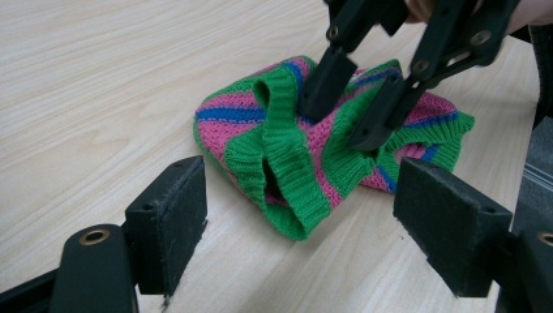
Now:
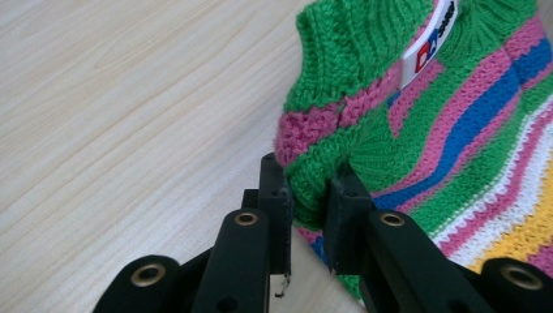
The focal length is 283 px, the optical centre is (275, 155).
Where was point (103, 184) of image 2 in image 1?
[53, 70]
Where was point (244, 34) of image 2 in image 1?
[167, 13]
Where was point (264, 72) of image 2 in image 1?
[177, 30]
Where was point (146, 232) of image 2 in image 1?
[83, 92]
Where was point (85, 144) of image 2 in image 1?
[42, 51]
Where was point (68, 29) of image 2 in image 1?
out of view
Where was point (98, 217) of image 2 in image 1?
[47, 84]
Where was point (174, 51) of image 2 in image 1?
[117, 16]
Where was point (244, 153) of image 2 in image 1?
[158, 62]
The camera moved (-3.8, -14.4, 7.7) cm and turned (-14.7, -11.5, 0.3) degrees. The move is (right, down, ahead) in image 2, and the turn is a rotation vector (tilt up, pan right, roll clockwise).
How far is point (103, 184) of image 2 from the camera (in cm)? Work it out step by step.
Match in image 1: (53, 70)
Lens distortion: small
Corrected for the turn = (53, 70) rotated by (14.7, 11.5, -0.3) degrees = (115, 1)
Parallax in y = 1 - 184 = -183 px
Pixels from centre = 1 - 155 = -154 px
Depth = (focal length · move down - pixels from centre · move ahead) / parallax = (283 · (-14.4) - (-154) · 7.7) / (-183) = (-4075.2 - (-1185.8)) / (-183) = -2889.4 / (-183) = 15.8 cm
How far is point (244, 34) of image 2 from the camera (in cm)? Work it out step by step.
Match in image 1: (167, 13)
Lens distortion: small
Corrected for the turn = (167, 13) rotated by (14.7, 11.5, -0.3) degrees = (214, -80)
Parallax in y = -80 - 34 = -114 px
Pixels from centre = -80 - 155 = -235 px
Depth = (focal length · move down - pixels from centre · move ahead) / parallax = (283 · (-14.4) - (-235) · 7.7) / (-114) = (-4075.2 - (-1809.5)) / (-114) = -2265.7 / (-114) = 19.9 cm
